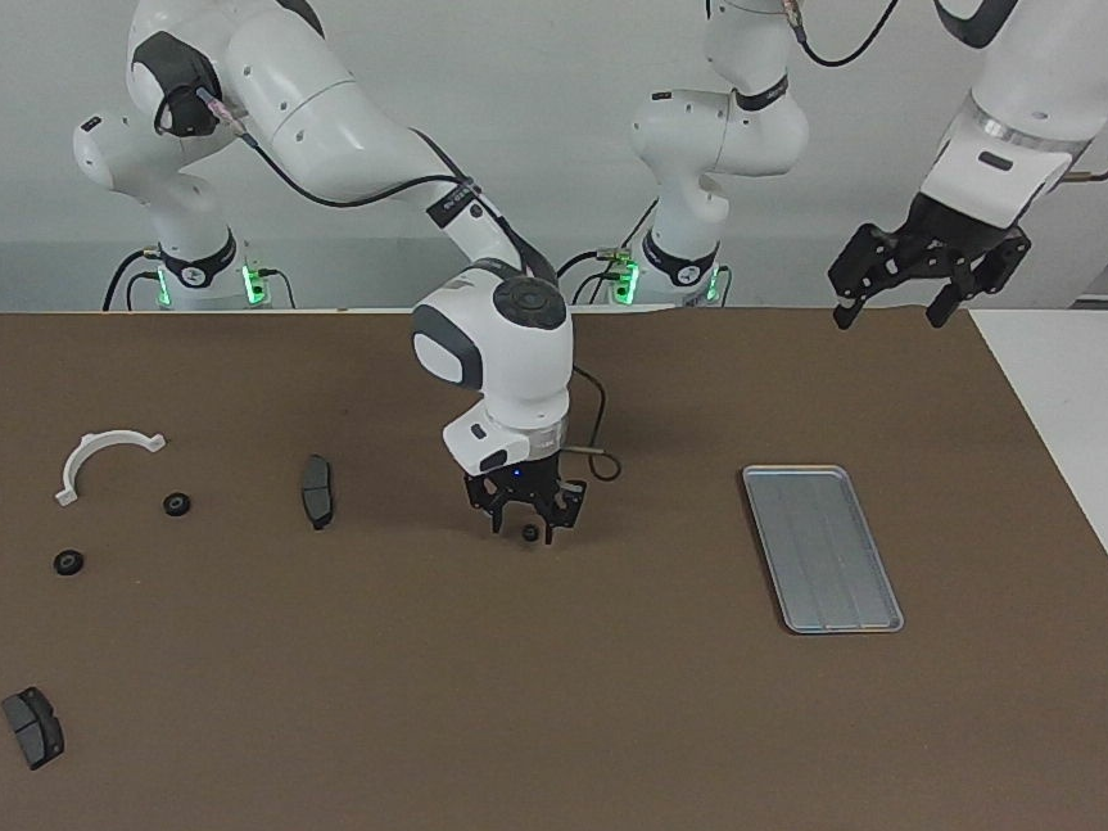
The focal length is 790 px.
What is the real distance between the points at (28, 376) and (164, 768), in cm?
63.3
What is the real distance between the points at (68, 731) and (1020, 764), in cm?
103.4
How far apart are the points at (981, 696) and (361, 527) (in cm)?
75.2
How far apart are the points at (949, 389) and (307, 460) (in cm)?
94.8
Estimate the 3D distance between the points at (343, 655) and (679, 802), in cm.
39.5
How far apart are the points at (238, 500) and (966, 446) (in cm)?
101.0
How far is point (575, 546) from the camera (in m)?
1.002
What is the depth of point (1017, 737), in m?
0.871
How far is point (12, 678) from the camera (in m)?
0.886
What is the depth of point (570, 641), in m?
0.925
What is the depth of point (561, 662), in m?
0.911
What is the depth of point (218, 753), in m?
0.841
